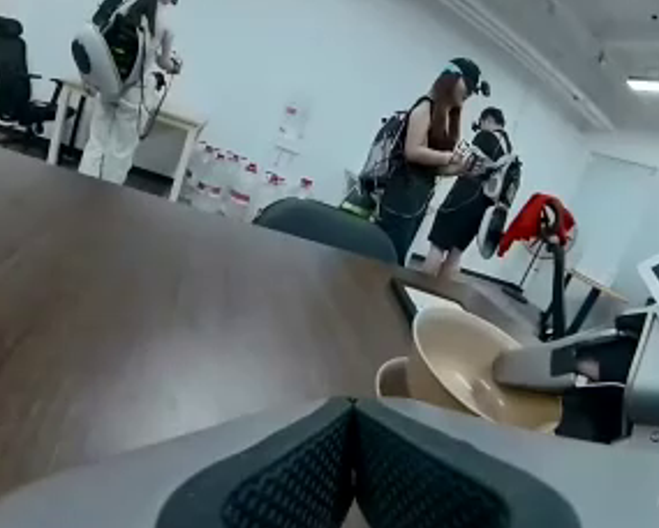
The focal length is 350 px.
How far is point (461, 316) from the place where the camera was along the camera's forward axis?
26.4cm

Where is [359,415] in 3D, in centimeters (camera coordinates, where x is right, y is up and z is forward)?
(0.9, -4.6, 10.3)

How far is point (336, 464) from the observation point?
0.320ft

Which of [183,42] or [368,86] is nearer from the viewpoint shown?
[183,42]

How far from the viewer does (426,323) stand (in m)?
0.244

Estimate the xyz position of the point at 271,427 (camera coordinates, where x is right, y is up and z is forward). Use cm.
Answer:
(-1.6, -4.4, 9.1)

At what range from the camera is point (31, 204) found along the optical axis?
1.121 feet

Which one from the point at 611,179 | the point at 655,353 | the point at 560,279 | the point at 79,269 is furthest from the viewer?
the point at 611,179

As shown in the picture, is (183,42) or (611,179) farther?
(611,179)

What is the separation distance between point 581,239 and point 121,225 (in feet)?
15.981

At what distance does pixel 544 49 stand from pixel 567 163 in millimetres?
1614

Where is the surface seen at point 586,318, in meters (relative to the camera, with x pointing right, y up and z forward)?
(2.928, -0.684, 3.468)

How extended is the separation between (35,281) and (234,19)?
3082 mm

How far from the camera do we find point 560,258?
1.238 meters

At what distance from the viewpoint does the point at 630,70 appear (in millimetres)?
3156

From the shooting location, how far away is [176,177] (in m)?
2.181

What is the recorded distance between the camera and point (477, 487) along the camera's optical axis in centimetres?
6.4

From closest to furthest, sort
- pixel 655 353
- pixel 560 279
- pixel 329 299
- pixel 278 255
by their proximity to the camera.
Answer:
pixel 655 353 < pixel 329 299 < pixel 278 255 < pixel 560 279

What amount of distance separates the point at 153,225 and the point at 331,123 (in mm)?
2898

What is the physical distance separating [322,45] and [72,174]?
2926 mm

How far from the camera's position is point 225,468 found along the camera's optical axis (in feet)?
0.231

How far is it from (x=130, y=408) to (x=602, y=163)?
5303 millimetres
